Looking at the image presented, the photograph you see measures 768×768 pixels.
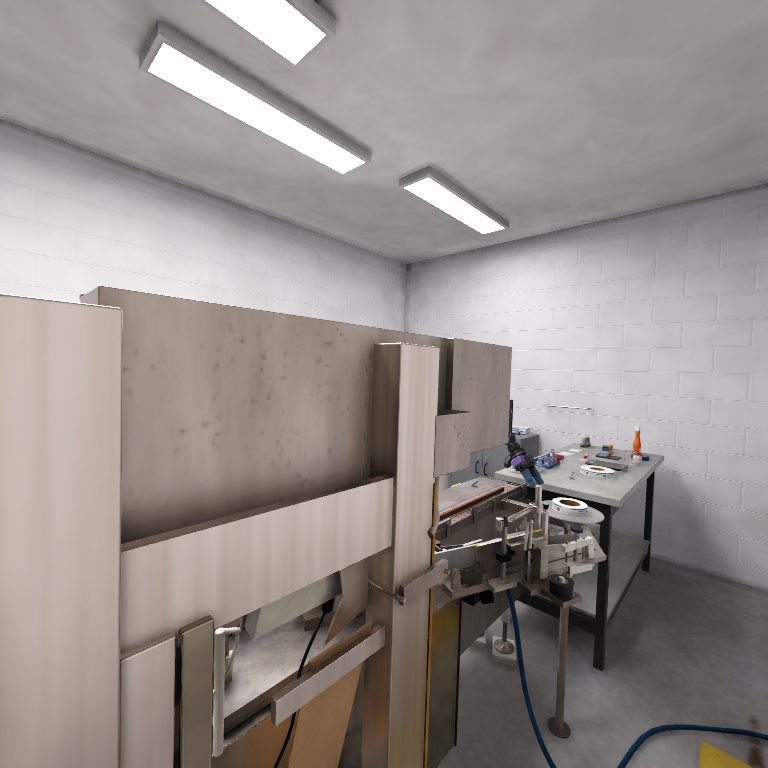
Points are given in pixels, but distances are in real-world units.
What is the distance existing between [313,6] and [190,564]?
194.7cm

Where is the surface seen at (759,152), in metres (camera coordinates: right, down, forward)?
(2.314, -1.426, 2.318)

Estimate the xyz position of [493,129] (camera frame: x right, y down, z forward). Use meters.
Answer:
(0.634, -1.474, 2.179)

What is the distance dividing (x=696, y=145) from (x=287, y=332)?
298.6 cm

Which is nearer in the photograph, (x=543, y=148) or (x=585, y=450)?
(x=543, y=148)

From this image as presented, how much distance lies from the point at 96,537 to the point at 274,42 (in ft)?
6.556

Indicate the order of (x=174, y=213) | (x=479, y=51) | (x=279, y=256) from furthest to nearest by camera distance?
1. (x=279, y=256)
2. (x=174, y=213)
3. (x=479, y=51)

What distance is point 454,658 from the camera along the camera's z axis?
114.1 cm

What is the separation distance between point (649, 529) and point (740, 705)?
4.193ft

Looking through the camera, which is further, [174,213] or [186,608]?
[174,213]

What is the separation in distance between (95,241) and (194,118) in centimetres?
111.9

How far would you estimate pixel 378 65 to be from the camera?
174.8 centimetres

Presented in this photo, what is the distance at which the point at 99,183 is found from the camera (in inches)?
101.39

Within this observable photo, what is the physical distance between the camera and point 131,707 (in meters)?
0.363

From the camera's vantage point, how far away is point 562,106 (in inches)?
77.81

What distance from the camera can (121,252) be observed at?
2.684 meters

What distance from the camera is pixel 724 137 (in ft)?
7.172

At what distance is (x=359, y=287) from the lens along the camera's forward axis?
4.364 metres

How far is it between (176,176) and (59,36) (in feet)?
3.938

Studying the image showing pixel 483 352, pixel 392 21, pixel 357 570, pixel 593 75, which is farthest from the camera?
pixel 593 75

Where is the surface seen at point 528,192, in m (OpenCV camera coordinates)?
(1.119, -1.483, 2.914)

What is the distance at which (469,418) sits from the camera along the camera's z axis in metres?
0.800

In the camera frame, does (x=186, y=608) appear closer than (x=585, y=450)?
Yes
